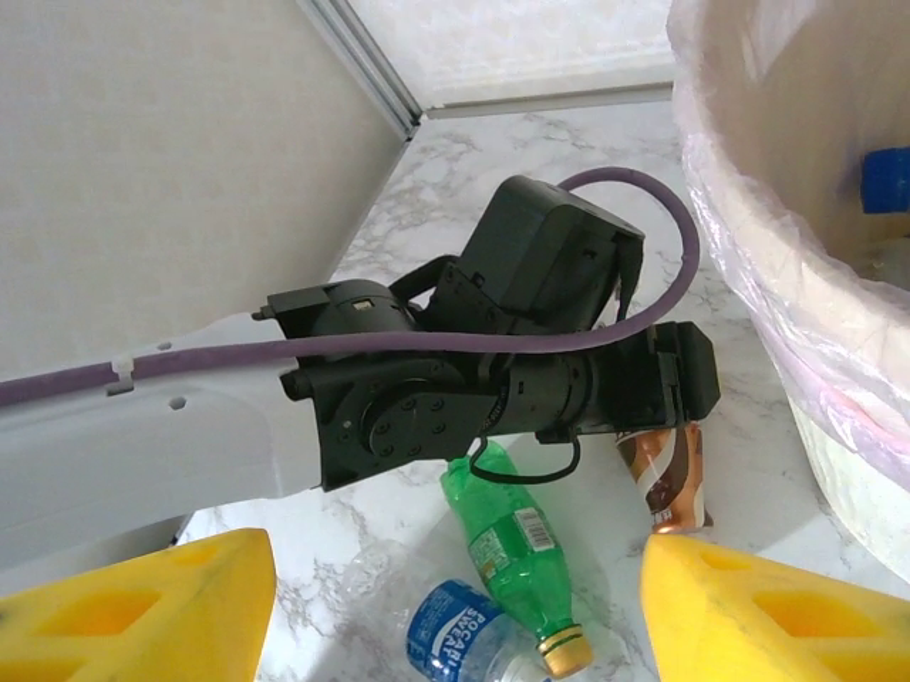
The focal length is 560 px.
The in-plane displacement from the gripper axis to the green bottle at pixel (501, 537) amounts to 2.8cm right and 20.0cm down.
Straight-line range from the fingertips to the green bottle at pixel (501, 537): 29.5cm.
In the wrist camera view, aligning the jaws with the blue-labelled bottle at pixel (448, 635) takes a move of 0.6cm left and 24.4cm down.
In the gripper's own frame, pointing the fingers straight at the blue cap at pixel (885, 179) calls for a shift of 19.7cm right and 3.5cm up.
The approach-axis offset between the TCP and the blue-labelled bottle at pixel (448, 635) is 17.5cm.
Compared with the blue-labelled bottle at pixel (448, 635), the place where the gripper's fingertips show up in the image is higher.
